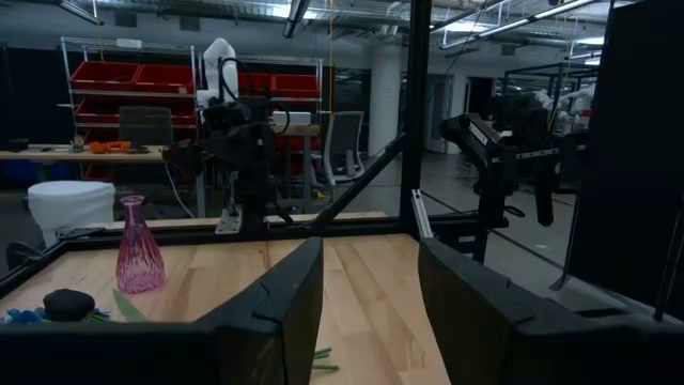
Input: What's the length of the vector from point x=463, y=40 to point x=376, y=133 (meters)?
Output: ~1.7 meters
Input: What's the length of the vector from point x=583, y=39 to point x=426, y=67 (meters)?
Output: ~5.3 meters
Input: What's the length of the vector from point x=578, y=256 to point x=76, y=82 (meters)?
Output: ~4.4 meters
Input: What is the depth value of point x=426, y=67 (meters)?
Output: ~0.7 meters
Input: In this image, which is closer: point x=583, y=39 or point x=578, y=256?
Output: Point x=578, y=256
Input: Which of point x=76, y=82 and point x=376, y=133 is the camera farther from?
Output: Point x=376, y=133
Input: What's the camera's distance to point x=463, y=40 (meters)?
Output: ~4.6 meters
Input: Report the depth value at point x=669, y=96. Use meters.
Output: ~1.8 meters
